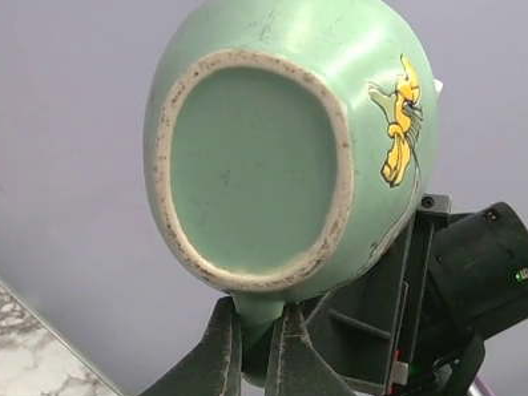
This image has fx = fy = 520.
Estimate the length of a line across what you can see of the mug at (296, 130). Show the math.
Actual size ≈ 7.2 cm
Edges: (152, 209), (428, 59)
Apparent size = sqrt((428 - 152)^2 + (209 - 59)^2) = 314 px
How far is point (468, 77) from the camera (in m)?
0.591
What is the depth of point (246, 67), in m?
0.097
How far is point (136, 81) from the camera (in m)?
0.656
